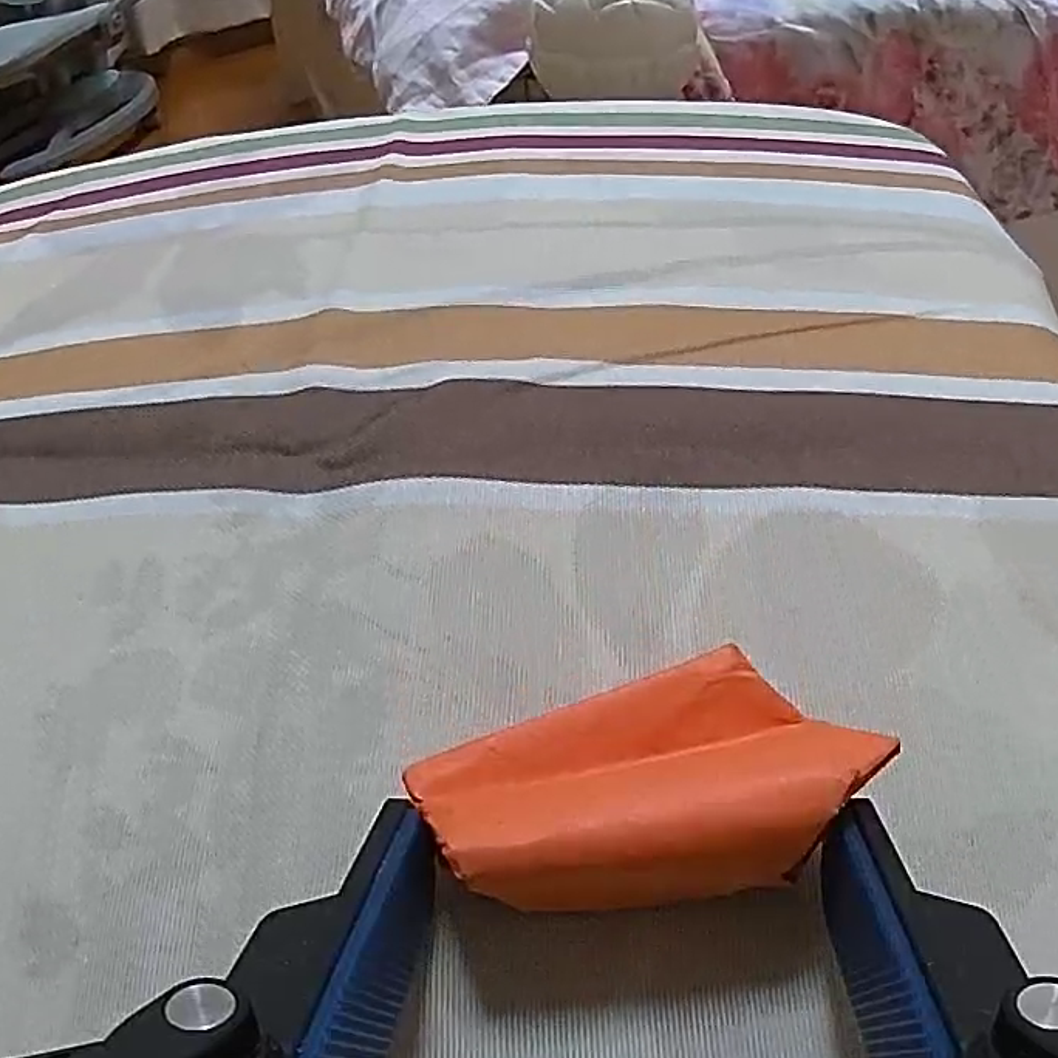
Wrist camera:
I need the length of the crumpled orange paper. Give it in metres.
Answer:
Roughly 0.050 m
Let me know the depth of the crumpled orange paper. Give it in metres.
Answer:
Roughly 0.107 m
